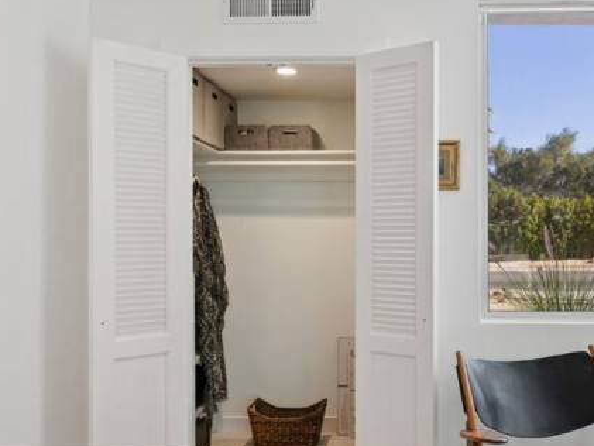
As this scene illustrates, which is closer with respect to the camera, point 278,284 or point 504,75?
point 504,75

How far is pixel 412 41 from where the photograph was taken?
316cm

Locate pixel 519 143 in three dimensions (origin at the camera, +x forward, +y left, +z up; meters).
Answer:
(3.20, -1.14, 0.41)

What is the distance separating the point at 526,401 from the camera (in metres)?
2.78

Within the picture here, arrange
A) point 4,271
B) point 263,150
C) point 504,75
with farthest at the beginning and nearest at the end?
point 263,150, point 504,75, point 4,271

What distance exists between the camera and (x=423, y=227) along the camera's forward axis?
2865 millimetres

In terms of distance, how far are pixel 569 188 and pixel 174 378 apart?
85.4 inches

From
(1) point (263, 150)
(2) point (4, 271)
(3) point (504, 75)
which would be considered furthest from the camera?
(1) point (263, 150)

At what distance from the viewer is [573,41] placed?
3.18m

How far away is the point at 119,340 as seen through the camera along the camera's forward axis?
304cm

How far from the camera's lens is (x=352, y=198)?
4.63 meters

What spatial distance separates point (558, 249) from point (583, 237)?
0.46 ft

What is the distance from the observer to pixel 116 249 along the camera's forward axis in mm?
3060

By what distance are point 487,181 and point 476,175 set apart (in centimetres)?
11

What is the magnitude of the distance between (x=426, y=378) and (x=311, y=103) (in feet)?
8.48

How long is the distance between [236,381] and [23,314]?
7.01 feet

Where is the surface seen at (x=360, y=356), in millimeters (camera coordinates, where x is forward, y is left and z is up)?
(3107, -310, -644)

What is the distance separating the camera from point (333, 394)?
462 cm

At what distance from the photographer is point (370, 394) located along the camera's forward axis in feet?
10.0

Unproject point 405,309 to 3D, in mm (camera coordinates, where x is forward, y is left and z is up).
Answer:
(2938, -502, -400)

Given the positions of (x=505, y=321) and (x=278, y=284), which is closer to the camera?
(x=505, y=321)

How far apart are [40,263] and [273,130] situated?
192 centimetres

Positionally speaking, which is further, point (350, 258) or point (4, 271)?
point (350, 258)
